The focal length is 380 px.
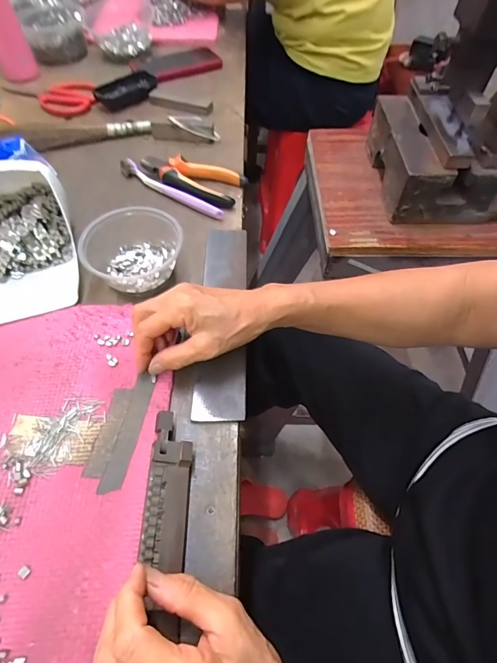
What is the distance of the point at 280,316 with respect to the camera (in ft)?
1.098

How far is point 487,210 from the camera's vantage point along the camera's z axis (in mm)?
523

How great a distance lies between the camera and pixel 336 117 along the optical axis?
40.34 inches

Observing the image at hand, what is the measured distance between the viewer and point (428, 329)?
0.363 metres

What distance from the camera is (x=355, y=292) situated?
0.348m

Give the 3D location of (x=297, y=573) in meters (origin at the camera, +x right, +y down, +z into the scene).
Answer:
(0.061, 0.303, 0.469)

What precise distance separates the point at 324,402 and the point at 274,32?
0.984 m

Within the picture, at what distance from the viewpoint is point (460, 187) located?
19.73 inches

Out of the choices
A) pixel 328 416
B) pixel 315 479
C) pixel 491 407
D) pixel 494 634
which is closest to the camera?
pixel 494 634

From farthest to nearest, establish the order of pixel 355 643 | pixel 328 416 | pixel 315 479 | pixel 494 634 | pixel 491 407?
pixel 315 479
pixel 491 407
pixel 328 416
pixel 355 643
pixel 494 634

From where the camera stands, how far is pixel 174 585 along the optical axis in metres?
0.233

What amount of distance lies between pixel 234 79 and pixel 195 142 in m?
0.223

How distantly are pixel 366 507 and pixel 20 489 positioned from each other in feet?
1.447

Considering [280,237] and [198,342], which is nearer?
[198,342]

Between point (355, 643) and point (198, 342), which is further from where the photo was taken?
point (355, 643)

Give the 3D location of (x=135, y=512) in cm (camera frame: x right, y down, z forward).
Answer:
(-8.9, 14.2, 29.5)

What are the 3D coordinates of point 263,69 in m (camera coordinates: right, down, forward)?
(0.037, -0.669, 0.959)

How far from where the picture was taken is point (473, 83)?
1.545ft

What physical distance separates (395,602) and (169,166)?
0.586m

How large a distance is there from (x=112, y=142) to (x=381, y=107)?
41.6 cm

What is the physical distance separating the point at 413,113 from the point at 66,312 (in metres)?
0.551

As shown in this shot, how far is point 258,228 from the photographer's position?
1460 mm

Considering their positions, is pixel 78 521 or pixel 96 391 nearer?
pixel 78 521
